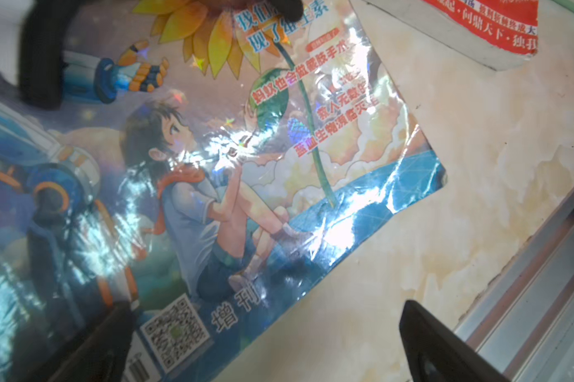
The left-right offset of the book located at 218,169 with respect to the end effector is 1.9 cm left.
The picture puts the book located at 218,169 at a depth of 11.0 cm.
Going by the hand-eye camera, the hand must shift toward the book located at 218,169 up.
